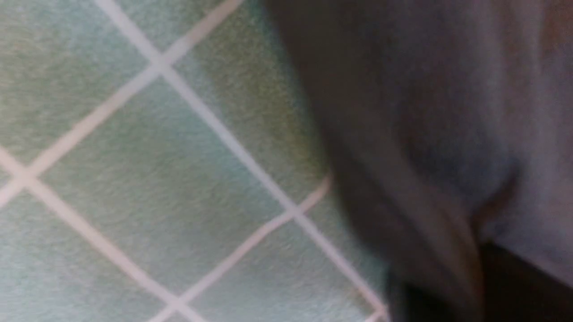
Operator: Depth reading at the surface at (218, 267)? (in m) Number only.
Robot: 0.114
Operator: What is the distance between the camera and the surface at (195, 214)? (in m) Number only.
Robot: 0.108
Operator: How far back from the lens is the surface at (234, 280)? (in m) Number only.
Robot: 0.116
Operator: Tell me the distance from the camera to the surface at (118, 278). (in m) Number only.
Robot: 0.108
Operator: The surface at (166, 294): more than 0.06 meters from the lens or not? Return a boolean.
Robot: true
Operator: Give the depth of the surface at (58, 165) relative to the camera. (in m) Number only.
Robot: 0.097
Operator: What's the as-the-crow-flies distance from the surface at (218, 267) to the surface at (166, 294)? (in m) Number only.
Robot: 0.016
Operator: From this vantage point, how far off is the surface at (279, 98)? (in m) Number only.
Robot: 0.104
